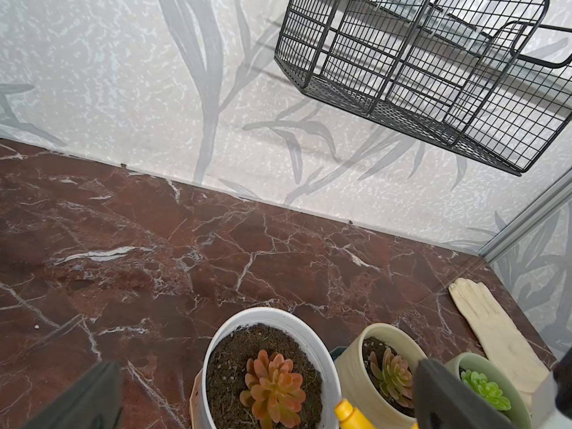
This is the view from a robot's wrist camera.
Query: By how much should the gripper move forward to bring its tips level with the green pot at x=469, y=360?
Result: 21.4 centimeters.
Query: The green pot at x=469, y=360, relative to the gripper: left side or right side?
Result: Right.
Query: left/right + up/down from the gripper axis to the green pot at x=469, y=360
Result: 27.7 centimeters right; 27.4 centimeters down.
